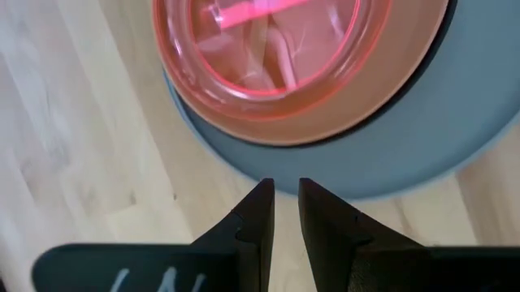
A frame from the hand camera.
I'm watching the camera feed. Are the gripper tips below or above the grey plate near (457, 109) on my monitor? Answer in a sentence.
In the picture, the gripper tips are below the grey plate near (457, 109).

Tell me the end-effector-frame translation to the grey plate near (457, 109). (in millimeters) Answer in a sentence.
You'd move 120 mm to the right, 21 mm up and 77 mm forward.

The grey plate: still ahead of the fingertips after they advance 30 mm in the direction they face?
Yes.

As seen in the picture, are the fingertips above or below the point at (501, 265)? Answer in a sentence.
In the picture, the fingertips are above the point at (501, 265).

